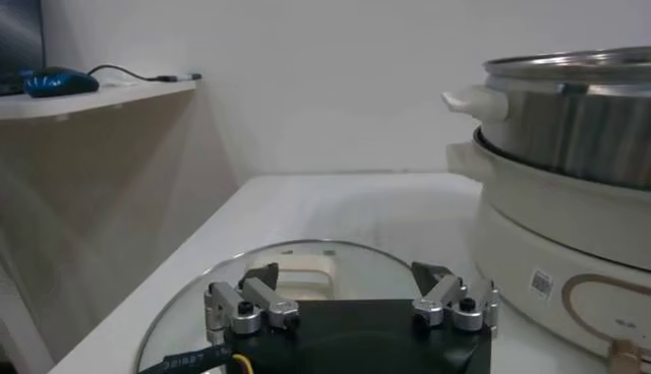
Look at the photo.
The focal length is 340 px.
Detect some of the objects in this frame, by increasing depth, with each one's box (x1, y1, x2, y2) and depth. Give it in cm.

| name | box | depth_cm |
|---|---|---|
| glass pot lid | [484, 47, 651, 84] | 19.1 |
| stainless steel steamer pot | [442, 47, 651, 190] | 21.4 |
| white electric cooker | [448, 136, 651, 373] | 24.7 |
| glass pot lid | [135, 240, 420, 371] | 28.6 |
| white shelf | [0, 81, 196, 121] | 37.3 |
| blue computer mouse | [23, 67, 100, 98] | 43.4 |

